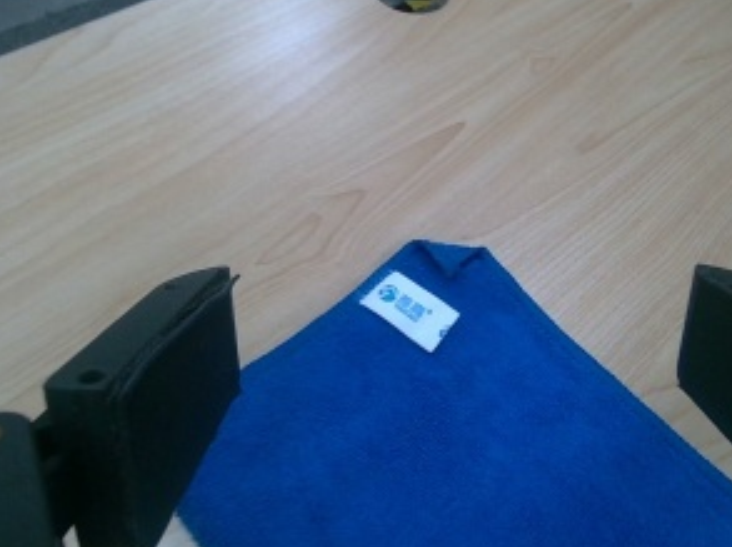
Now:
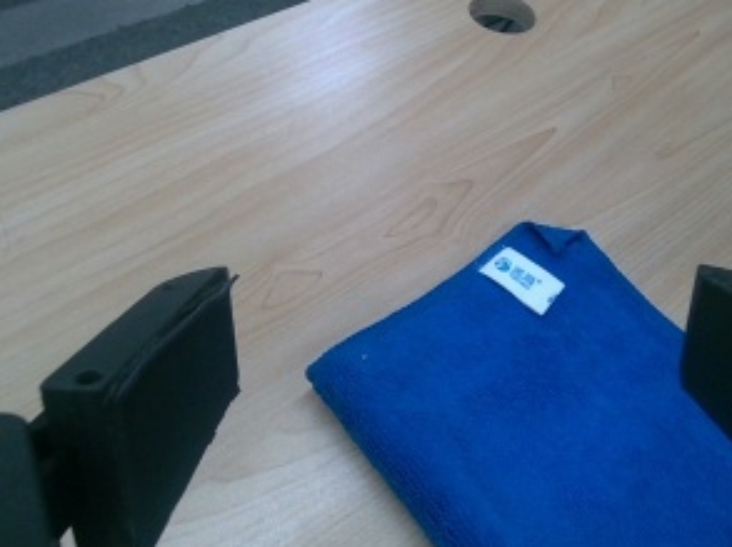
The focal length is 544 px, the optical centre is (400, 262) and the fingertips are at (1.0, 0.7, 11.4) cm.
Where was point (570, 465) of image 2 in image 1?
[456, 538]
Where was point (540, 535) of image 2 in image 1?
out of view
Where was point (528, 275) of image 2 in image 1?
[417, 305]
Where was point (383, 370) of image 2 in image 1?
[227, 441]
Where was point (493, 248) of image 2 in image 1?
[378, 273]
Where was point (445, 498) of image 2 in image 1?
out of view
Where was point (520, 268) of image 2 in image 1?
[408, 296]
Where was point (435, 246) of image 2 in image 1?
[315, 271]
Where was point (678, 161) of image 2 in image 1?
[601, 153]
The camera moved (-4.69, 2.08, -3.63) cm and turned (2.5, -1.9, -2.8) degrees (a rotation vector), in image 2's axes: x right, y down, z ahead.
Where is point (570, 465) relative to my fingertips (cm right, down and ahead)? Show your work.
Match in image 1: (456, 538)
Lens distortion: small
Corrected for the turn = (456, 538) rotated by (-2.5, 1.9, 2.8) degrees = (461, 573)
Disparity in x = 461 - 570 = -109 px
Pixels from centre = 461 - 400 = 61 px
Depth = (focal length × move right - pixels from centre × move ahead) / disparity = (544 × (-4.69) - 61 × (-3.63)) / (-109) = (-2551.36 - (-221.43)) / (-109) = -2329.93 / (-109) = 21.4 cm
Right of the camera = (x - centre x) × depth / focal length = (570 - 400) × 21.4 / 544 = 6.7 cm
Down from the camera = (y - centre y) × depth / focal length = (465 - 262) × 21.4 / 544 = 8.0 cm
Offset = (right, down, depth) - fingertips = (6.7, 8.0, 21.4) - (1.0, 0.7, 11.4) = (5.7, 7.3, 10.0) cm
Between the fingers? no
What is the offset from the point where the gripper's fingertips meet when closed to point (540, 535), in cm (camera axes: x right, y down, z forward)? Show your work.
Match in image 1: out of view, so can't triangulate
Estimated depth ≈ 19.8 cm
Right of the camera = (x - centre x) × depth / focal length = (540 - 400) × 19.8 / 544 = 5.1 cm
Down from the camera = (y - centre y) × depth / focal length = (535 - 262) × 19.8 / 544 = 9.9 cm
Offset = (right, down, depth) - fingertips = (5.1, 9.9, 19.8) - (1.0, 0.7, 11.4) = (4.1, 9.2, 8.4) cm
Between the fingers? no
